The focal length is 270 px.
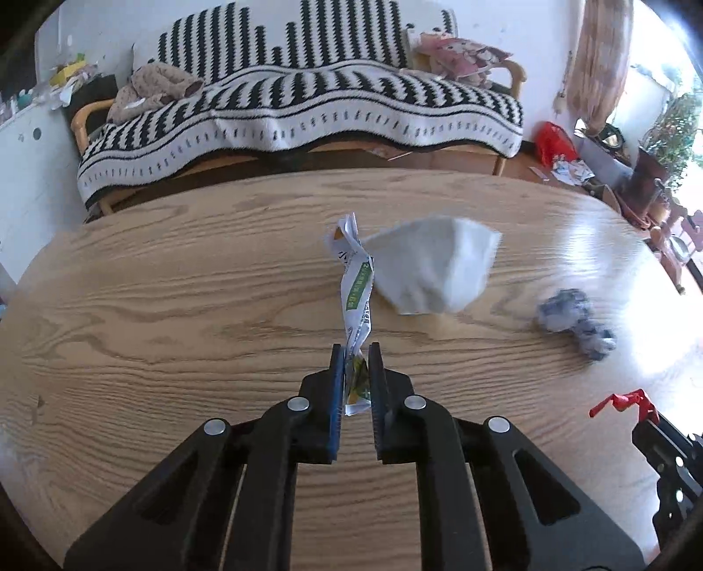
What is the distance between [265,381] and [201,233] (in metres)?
0.166

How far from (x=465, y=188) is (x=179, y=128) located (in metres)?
0.776

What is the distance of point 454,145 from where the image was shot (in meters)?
0.775

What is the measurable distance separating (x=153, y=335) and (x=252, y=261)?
4.04 inches

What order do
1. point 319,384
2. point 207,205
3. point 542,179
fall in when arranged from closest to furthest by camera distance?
point 319,384 → point 207,205 → point 542,179

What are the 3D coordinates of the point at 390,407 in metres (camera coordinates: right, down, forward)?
(0.011, 0.037, 0.074)

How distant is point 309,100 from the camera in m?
0.612

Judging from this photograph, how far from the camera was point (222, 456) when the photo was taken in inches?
2.08

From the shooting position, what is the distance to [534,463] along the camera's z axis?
4.5 centimetres

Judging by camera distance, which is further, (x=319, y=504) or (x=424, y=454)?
(x=319, y=504)

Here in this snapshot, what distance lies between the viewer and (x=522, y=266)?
214 millimetres

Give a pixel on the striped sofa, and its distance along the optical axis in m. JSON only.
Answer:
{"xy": [308, 101], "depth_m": 0.613}

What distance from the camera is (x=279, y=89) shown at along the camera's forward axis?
60.1 cm

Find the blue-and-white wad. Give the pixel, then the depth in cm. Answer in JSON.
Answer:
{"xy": [576, 319], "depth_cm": 14.3}

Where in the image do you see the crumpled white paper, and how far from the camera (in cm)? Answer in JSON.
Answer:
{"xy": [435, 268], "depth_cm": 14.1}

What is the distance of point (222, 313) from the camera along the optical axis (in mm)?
178

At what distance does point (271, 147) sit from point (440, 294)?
69.5cm

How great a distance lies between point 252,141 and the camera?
2.109ft

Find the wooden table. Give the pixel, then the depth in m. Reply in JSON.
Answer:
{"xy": [176, 308], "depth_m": 0.178}

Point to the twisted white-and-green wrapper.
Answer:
[357, 290]

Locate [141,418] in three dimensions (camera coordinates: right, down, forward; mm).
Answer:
(-141, 89, 121)

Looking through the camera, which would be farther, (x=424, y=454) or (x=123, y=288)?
(x=123, y=288)
